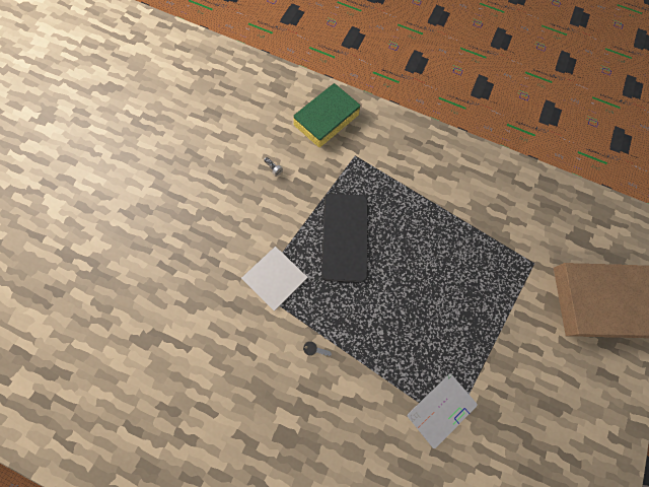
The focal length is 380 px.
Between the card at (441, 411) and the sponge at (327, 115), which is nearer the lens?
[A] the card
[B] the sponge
A
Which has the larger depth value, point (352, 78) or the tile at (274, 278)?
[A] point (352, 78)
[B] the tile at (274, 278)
A
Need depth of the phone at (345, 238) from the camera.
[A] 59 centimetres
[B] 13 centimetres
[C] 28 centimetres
A
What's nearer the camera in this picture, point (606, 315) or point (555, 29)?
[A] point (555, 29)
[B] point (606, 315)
B
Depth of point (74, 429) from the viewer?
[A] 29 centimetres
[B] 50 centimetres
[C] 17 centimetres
B
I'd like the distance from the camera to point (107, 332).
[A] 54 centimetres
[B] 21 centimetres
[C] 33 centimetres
A
